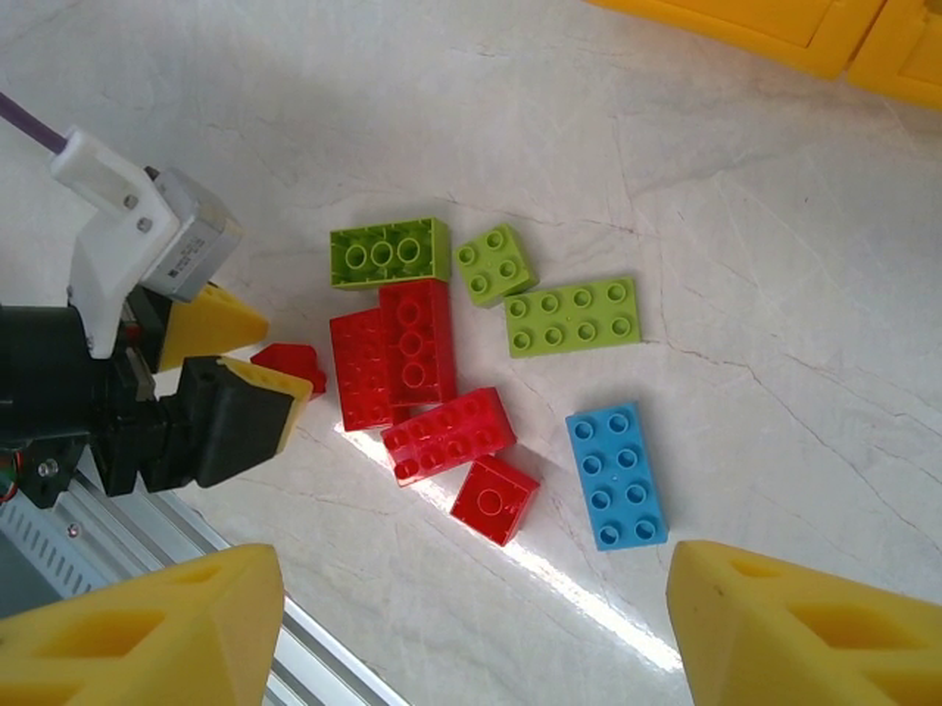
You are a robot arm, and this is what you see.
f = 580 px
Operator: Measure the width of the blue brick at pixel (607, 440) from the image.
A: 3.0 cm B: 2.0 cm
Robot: A
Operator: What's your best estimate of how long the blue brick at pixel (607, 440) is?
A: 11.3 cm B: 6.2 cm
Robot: B
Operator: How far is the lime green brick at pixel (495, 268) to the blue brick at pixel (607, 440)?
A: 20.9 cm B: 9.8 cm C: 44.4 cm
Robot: B
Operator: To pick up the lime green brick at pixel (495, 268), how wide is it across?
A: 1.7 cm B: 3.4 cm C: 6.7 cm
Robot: B
